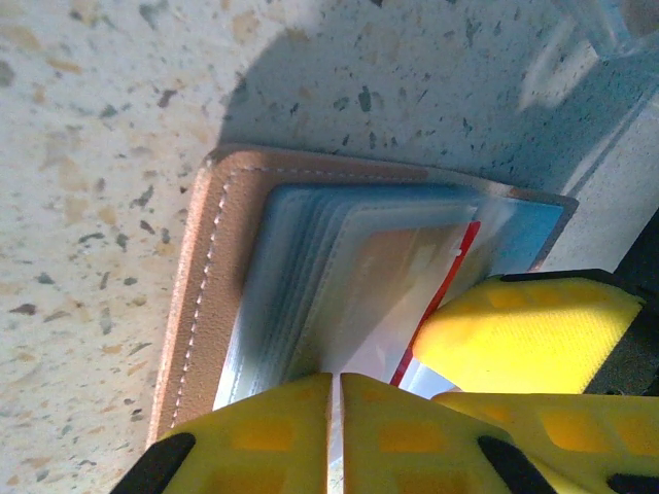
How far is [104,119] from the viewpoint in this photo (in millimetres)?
48

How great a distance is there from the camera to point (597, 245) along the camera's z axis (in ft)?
1.107

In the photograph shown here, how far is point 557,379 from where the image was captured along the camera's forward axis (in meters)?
0.124

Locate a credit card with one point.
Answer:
(453, 270)

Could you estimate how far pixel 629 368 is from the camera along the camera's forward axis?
4.67 inches

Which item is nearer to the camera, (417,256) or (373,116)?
(373,116)

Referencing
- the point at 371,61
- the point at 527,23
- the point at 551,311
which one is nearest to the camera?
the point at 371,61

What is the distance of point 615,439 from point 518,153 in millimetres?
89

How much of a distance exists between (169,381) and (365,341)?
4.9 cm

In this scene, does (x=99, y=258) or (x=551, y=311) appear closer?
(x=99, y=258)

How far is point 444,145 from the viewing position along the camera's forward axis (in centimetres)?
10.1

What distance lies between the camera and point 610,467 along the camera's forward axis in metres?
0.071

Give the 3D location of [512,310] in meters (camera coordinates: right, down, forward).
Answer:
(0.056, 0.020, 0.122)

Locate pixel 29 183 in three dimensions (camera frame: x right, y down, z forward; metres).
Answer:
(-0.035, -0.007, 0.047)

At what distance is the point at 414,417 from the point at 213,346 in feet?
0.131

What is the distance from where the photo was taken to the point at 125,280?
0.062m

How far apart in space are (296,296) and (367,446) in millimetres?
30

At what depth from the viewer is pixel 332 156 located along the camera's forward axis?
0.075 m
